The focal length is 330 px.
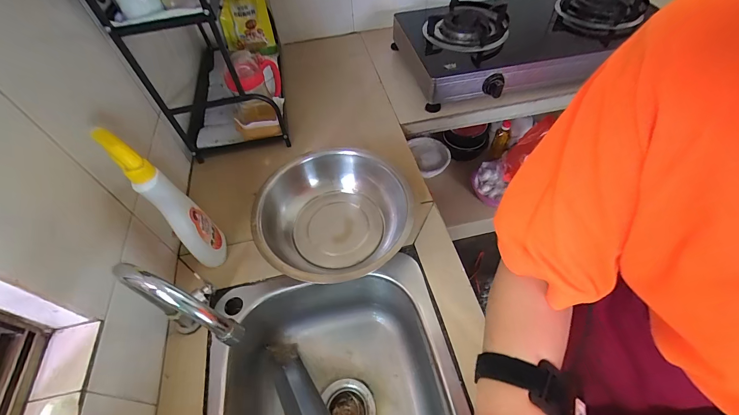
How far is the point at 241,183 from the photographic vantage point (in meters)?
0.716

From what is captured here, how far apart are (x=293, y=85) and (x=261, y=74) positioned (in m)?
0.305

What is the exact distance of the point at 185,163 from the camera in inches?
29.16

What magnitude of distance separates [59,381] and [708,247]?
582mm

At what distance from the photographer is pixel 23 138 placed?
1.238ft

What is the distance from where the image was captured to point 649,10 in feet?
2.769

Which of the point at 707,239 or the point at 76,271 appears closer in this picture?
the point at 707,239

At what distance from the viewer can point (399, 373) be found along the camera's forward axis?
0.632 meters

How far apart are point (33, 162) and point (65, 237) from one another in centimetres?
12.1

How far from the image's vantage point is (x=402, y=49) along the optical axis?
961 mm

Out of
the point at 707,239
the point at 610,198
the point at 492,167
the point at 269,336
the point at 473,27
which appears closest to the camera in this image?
the point at 707,239

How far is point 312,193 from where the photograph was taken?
0.659 m

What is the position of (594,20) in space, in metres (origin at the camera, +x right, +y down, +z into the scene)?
(0.593, -0.493, 0.861)

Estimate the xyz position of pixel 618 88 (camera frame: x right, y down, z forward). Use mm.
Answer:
(145, -69, 190)

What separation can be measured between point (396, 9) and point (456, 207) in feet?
2.426

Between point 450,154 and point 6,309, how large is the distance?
4.262 feet

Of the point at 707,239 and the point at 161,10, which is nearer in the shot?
the point at 707,239

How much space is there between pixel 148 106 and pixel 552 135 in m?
0.711

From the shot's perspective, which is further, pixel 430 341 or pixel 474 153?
pixel 474 153

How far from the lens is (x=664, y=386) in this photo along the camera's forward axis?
0.364 m

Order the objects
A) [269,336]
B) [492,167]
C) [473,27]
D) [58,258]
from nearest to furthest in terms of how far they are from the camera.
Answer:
[58,258] → [269,336] → [473,27] → [492,167]

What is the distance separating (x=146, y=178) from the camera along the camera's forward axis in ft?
1.394

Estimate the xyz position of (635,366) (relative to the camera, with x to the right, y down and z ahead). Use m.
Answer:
(0.325, 0.194, 0.398)
